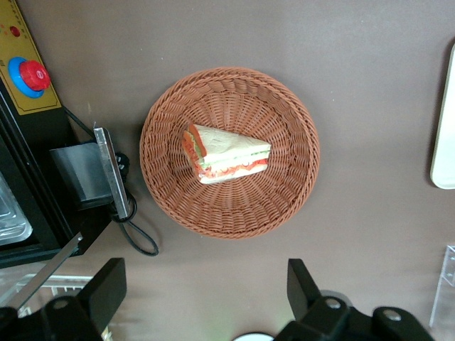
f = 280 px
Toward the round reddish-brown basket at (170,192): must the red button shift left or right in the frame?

right

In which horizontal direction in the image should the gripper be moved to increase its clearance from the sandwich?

left

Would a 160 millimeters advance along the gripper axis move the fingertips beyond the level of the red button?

No.

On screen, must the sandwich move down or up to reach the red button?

up

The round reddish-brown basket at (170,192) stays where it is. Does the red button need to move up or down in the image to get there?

down

